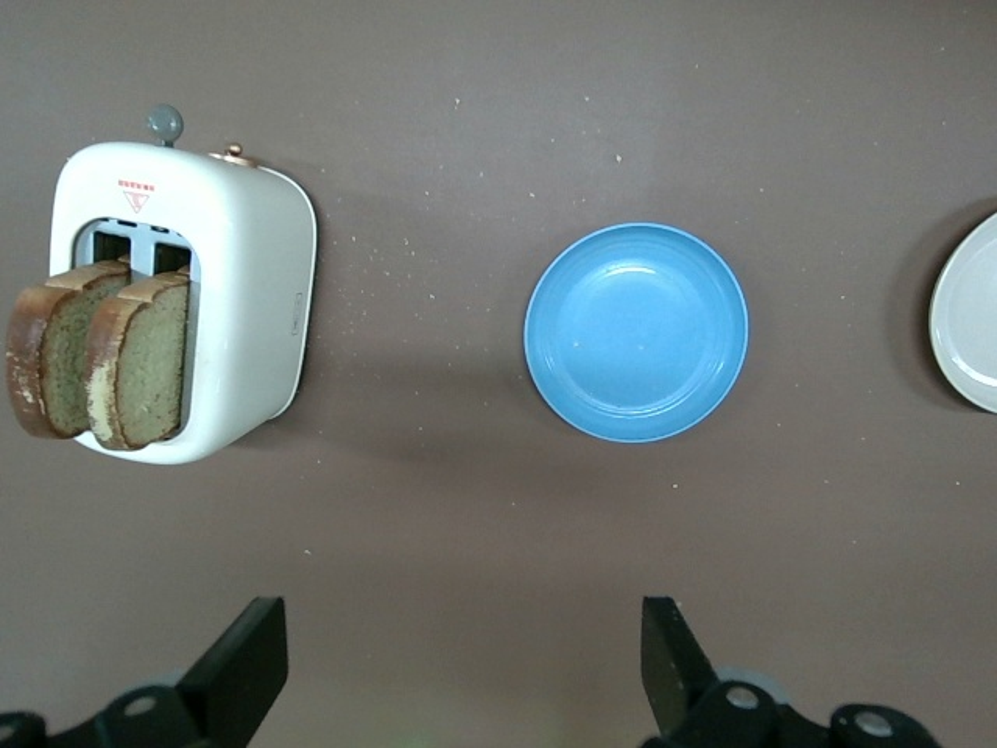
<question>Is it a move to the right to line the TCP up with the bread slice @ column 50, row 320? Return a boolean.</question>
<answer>False</answer>
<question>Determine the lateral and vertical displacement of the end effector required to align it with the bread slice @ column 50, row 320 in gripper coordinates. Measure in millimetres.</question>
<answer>Left by 252 mm; up by 81 mm.</answer>
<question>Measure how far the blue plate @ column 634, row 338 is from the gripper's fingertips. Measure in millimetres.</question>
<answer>425 mm.</answer>
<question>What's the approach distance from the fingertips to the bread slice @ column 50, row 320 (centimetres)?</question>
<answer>18.9 cm.</answer>
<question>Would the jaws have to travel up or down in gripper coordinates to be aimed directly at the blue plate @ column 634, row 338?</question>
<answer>Up.</answer>
